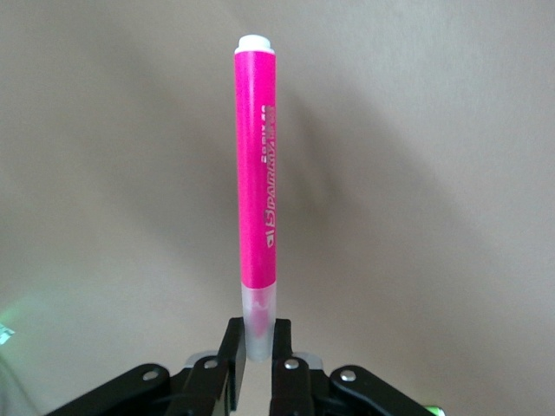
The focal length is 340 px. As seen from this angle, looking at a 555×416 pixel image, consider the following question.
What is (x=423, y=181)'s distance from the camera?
0.906 ft

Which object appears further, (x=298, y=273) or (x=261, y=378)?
(x=261, y=378)

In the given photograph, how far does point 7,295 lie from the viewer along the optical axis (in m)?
0.46

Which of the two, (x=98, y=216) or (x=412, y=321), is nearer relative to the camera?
(x=412, y=321)

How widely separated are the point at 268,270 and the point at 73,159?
12.03 inches

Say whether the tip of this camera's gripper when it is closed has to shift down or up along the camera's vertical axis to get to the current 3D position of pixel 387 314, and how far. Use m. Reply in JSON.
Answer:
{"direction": "down", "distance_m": 0.039}

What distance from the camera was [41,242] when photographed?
0.40 m

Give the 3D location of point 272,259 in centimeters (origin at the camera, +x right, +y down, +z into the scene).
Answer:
(-0.3, 2.0, 14.1)

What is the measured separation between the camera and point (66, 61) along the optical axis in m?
0.31

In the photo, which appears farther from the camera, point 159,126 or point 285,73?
point 159,126

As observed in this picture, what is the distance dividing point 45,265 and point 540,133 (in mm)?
528

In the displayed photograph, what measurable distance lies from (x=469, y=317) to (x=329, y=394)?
10.36 inches

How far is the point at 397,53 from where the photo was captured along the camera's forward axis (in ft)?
0.81

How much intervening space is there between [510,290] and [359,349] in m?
0.15

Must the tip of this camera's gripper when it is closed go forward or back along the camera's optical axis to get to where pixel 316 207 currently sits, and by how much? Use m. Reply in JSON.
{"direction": "forward", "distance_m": 0.142}

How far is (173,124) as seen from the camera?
0.31 m

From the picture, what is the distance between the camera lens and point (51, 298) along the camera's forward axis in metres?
0.44

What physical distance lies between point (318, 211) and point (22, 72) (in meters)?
0.31

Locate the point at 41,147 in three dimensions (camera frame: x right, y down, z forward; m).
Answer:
(-0.251, -0.067, 0.350)

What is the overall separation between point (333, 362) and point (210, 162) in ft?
0.83

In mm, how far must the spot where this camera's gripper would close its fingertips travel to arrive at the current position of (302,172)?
167

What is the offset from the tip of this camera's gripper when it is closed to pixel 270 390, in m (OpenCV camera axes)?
(-0.002, 0.156, 0.244)

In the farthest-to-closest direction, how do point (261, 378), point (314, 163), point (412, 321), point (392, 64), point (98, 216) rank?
point (261, 378)
point (98, 216)
point (412, 321)
point (314, 163)
point (392, 64)

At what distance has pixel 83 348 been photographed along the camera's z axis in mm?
461

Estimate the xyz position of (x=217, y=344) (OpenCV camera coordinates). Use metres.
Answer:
(-0.075, 0.158, 0.400)

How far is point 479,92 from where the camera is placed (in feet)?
0.80

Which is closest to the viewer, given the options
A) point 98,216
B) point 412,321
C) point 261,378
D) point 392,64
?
point 392,64
